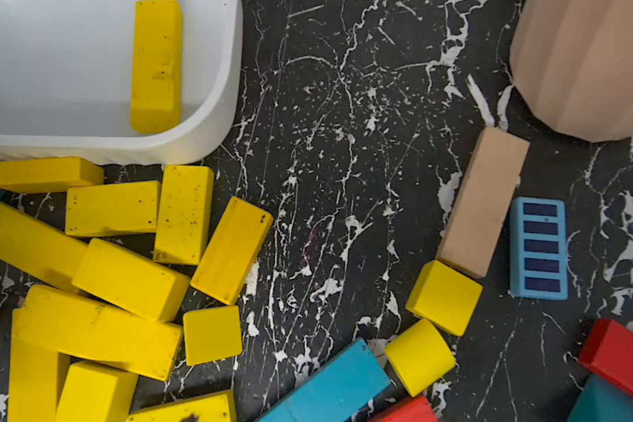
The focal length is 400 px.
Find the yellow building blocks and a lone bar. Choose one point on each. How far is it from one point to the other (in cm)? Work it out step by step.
Yellow building blocks: pixel (98, 324), depth ≈ 23.9 cm
Lone bar: pixel (154, 66), depth ≈ 27.8 cm
Gap across the image ≈ 15.8 cm
Depth gap = 27.8 - 23.9 = 3.9 cm
Total distance = √(gap across the image² + depth gap²) = √(15.8² + 3.9²) = 16.3 cm
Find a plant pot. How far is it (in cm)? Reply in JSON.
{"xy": [629, 52], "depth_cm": 18.2}
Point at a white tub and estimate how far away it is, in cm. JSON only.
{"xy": [42, 148], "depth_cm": 22.2}
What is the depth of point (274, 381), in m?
0.25
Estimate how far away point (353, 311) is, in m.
0.26
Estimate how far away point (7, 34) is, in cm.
30.2
